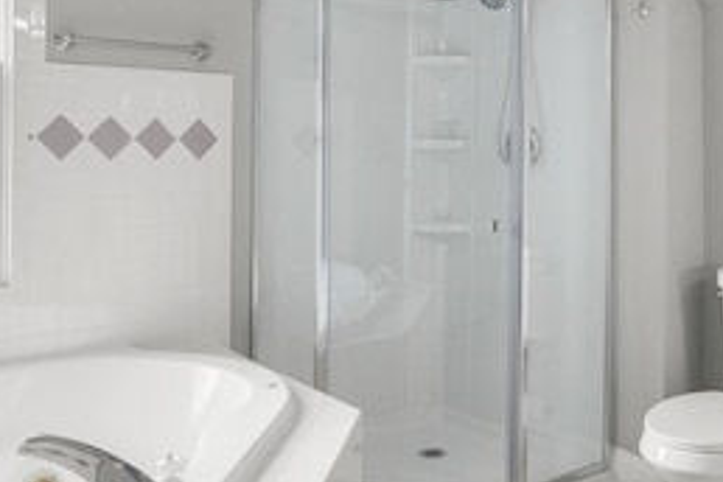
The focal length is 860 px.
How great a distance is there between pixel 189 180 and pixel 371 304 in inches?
29.7

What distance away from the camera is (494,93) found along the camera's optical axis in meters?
2.84

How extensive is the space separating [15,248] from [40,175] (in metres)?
0.23

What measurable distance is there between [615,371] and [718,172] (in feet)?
2.54

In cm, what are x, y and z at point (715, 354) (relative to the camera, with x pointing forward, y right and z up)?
(290, 121, -38)

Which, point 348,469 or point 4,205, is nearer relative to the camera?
point 348,469

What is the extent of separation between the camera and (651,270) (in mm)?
2822

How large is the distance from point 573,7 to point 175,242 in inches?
61.1

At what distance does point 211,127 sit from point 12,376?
993 millimetres

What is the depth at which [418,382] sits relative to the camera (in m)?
3.11

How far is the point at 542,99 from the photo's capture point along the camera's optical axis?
2.78 m

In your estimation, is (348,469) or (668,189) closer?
(348,469)

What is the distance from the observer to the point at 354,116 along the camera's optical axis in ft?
9.57

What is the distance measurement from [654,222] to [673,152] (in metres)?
0.24

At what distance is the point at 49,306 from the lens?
2.69 metres

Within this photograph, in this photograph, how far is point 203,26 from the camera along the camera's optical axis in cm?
288

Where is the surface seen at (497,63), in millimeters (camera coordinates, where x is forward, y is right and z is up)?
(2815, 459, 603)

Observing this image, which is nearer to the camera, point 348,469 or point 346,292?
point 348,469

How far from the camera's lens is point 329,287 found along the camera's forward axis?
2925 mm

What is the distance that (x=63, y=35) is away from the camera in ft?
8.54

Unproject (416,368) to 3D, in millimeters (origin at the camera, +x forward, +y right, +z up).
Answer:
(3113, 201, -446)
